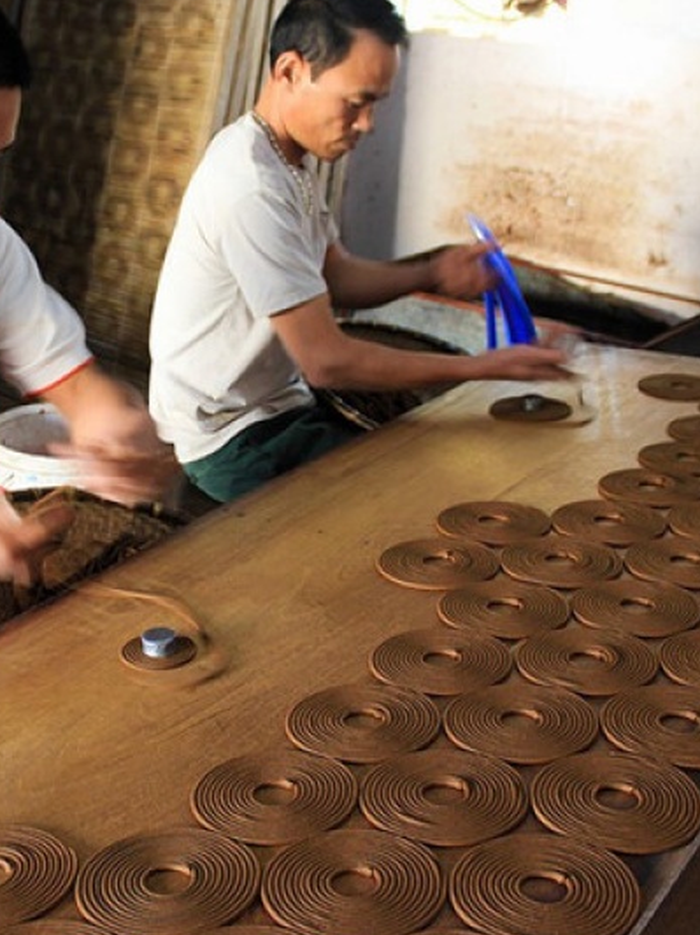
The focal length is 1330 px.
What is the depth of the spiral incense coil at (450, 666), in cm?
166.0
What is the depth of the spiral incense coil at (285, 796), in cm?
139.9
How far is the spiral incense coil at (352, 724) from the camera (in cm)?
153.1
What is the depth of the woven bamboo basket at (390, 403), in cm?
308.6
